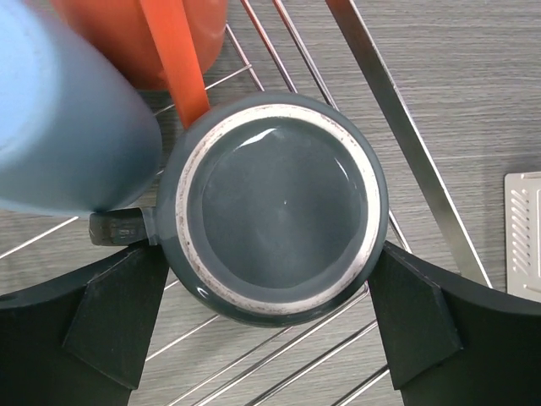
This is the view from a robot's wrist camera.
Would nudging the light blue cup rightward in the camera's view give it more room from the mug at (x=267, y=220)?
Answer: no
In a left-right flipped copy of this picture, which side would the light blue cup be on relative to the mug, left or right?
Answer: right
